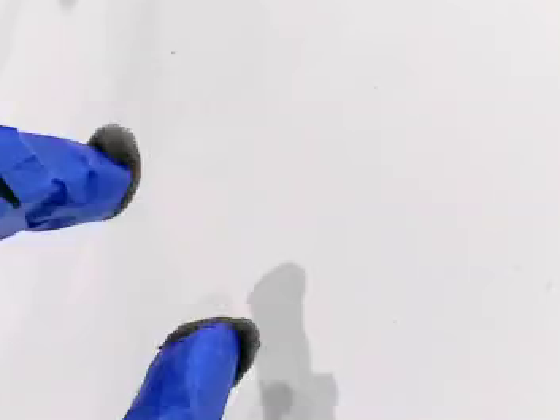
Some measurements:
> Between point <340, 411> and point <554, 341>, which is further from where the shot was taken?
The more distant is point <340, 411>.
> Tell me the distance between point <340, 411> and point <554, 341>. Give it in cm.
About 4.8 cm apart.
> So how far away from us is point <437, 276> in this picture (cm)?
Depth: 13.6 cm.
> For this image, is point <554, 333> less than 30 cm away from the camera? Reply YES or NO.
YES
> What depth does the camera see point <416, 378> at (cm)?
It's roughly 13.5 cm from the lens.
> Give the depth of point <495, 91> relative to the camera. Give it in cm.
Roughly 13.4 cm.
